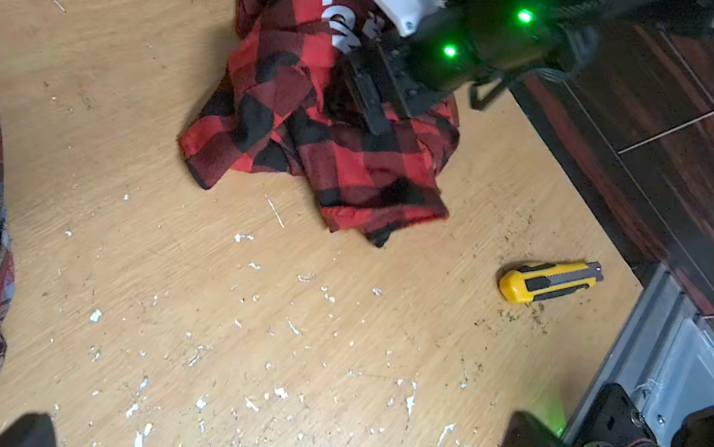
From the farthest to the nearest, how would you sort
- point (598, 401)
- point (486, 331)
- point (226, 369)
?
point (598, 401)
point (486, 331)
point (226, 369)

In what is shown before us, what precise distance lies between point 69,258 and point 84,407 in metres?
0.09

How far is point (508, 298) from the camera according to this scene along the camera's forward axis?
0.50m

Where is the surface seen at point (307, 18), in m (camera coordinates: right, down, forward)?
(-0.039, -0.150, 0.350)

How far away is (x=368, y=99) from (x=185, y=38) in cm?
17.2

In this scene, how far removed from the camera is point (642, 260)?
686mm

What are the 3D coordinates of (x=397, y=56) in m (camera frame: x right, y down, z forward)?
(0.028, -0.117, 0.349)

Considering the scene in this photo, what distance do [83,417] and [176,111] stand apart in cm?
21.7

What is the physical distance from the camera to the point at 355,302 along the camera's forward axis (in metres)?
0.41

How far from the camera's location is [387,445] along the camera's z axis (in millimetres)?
390

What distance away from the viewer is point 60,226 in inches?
11.25

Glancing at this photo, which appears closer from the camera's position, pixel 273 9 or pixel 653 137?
pixel 273 9

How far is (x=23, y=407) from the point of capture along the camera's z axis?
0.830ft

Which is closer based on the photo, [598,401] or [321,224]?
[321,224]

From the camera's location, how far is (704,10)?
0.25 m

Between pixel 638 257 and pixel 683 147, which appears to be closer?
pixel 683 147

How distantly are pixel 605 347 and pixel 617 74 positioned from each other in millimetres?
288

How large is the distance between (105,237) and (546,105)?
569 mm

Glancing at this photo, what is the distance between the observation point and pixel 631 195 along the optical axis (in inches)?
25.72

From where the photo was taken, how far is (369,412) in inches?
15.28

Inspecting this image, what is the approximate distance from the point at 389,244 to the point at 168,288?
0.21m

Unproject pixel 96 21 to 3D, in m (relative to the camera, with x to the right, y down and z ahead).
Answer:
(-0.214, -0.155, 0.337)

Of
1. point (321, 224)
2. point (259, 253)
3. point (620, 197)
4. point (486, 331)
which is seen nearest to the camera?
point (259, 253)
